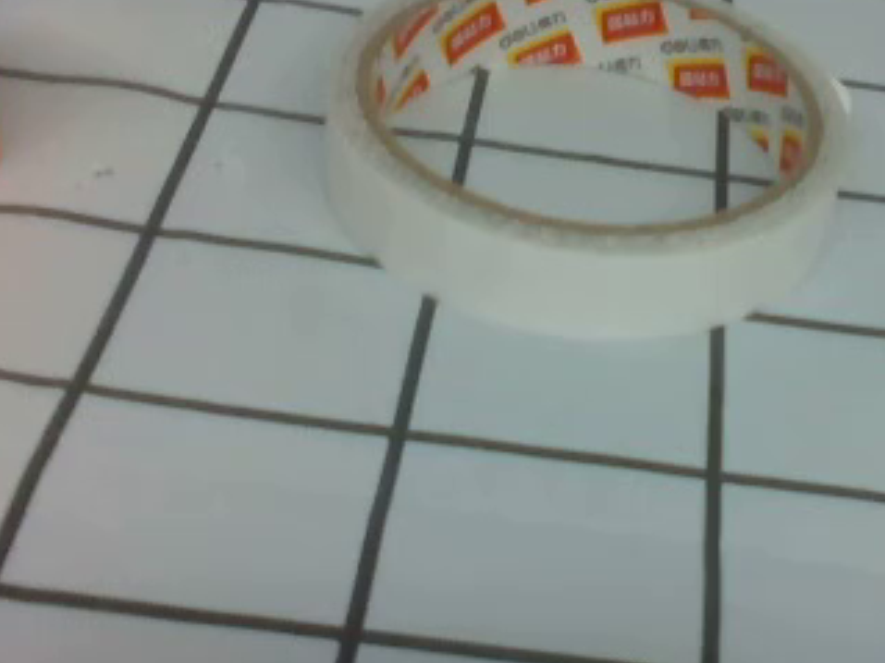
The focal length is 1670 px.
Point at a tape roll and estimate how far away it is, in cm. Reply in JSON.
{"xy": [536, 273], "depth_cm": 29.1}
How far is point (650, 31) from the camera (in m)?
0.358
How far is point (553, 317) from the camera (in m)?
0.296
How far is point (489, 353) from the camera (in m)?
0.292
